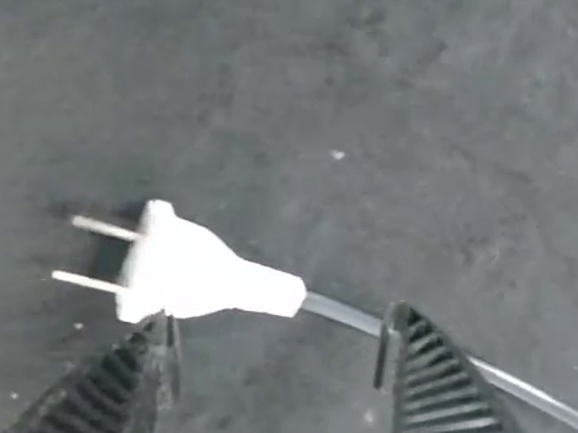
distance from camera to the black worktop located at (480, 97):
14.2 cm
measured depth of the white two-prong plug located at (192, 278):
13.1 cm
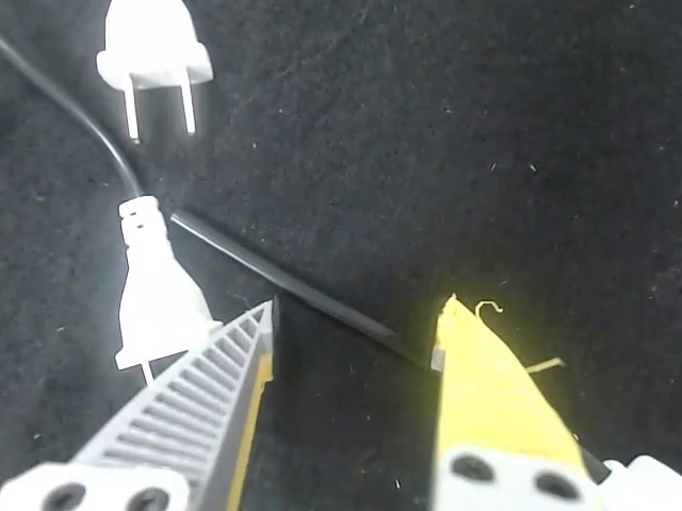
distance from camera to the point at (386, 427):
12.8 cm
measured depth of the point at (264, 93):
12.3 cm
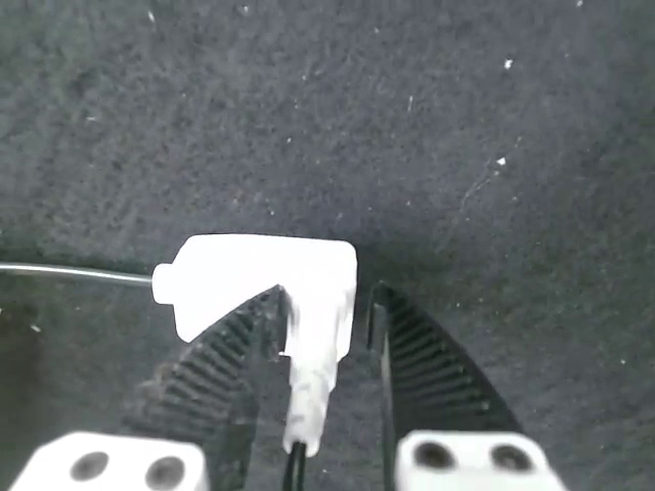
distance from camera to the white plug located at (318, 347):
12.1 cm
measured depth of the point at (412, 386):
9.2 cm
